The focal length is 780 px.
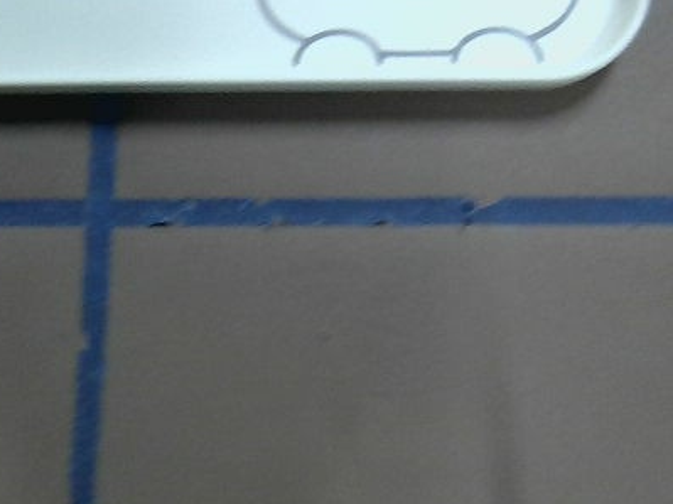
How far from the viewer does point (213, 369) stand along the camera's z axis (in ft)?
0.848

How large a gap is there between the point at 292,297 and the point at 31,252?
92mm

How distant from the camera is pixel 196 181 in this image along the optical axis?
10.63 inches

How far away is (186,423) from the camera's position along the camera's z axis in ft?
0.837

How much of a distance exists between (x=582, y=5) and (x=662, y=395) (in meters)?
0.135

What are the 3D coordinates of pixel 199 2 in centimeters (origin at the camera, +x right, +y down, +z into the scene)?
(-4.9, -8.8, 28.0)

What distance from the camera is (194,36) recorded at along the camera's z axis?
0.278 m

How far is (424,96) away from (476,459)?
4.90 inches

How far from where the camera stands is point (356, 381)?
25.9 cm

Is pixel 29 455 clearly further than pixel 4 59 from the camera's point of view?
No

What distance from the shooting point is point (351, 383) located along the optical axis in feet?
0.851

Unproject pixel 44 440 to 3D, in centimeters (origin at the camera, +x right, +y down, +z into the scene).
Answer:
(-9.8, 6.3, 25.3)

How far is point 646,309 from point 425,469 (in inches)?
3.56

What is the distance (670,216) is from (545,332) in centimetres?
5.8

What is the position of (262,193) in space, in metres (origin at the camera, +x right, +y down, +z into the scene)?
(-0.026, -0.020, 0.270)

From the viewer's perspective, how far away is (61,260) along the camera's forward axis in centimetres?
26.4

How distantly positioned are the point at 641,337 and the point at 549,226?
0.047 meters

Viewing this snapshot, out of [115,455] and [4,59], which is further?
[4,59]

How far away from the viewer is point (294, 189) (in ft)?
0.887

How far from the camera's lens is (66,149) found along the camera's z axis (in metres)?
0.271
